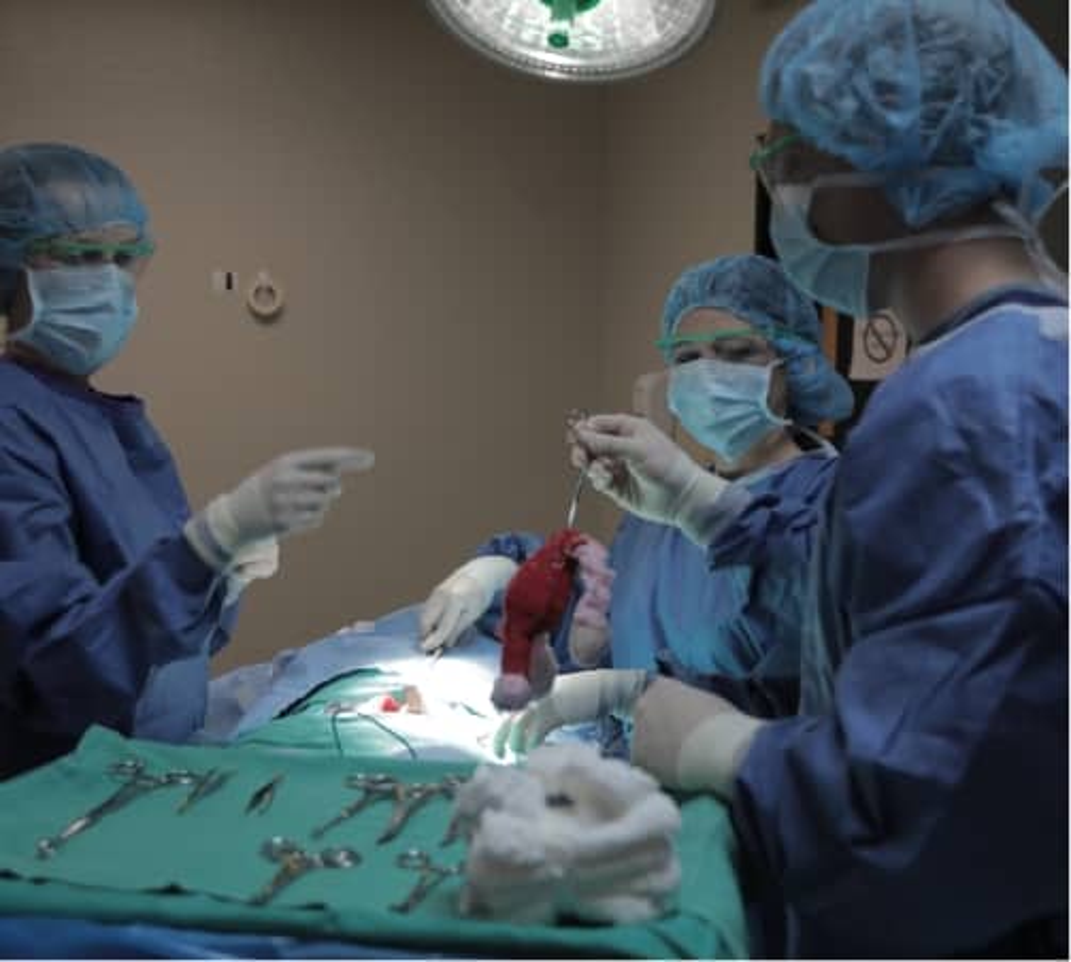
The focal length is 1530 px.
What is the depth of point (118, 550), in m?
1.568
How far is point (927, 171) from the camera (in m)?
1.237
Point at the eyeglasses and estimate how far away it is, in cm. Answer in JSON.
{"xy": [90, 252], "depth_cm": 164.7}
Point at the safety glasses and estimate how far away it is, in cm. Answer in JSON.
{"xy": [725, 345], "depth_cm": 176.9}
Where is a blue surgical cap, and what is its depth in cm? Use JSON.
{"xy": [773, 322], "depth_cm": 176.6}
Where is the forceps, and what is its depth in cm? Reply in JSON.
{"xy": [116, 799], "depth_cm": 125.1}
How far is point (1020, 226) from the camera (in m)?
1.236
